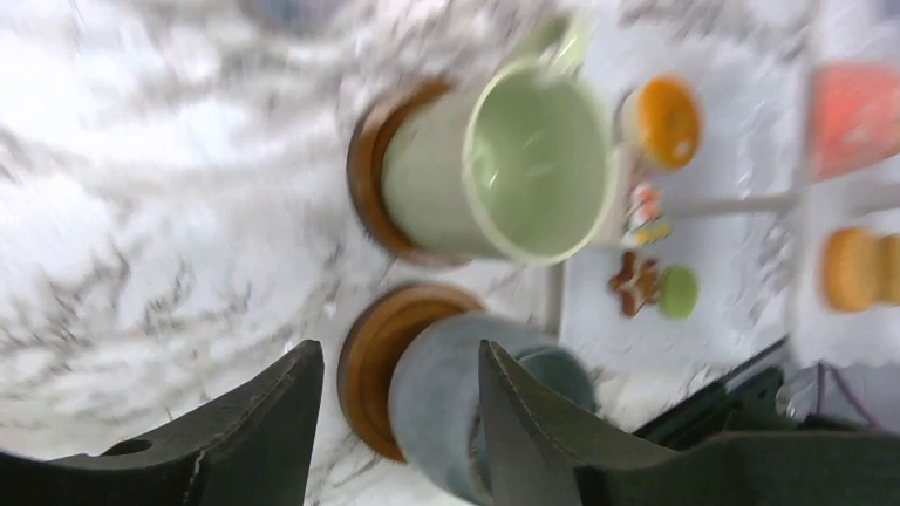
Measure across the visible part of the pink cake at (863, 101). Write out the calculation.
Actual size ≈ 4.6 cm
Edges: (863, 63), (863, 168)
Size in the image = 168 - 63 = 105 px
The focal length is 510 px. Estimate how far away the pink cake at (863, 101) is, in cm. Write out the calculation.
Depth = focal length × actual size / size in the image = 510 × 4.6 / 105 = 22.3 cm
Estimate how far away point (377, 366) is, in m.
0.287
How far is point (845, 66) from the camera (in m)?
0.229
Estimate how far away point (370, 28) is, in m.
0.276
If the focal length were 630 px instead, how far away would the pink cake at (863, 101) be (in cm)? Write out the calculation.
Depth = focal length × actual size / size in the image = 630 × 4.6 / 105 = 27.6 cm
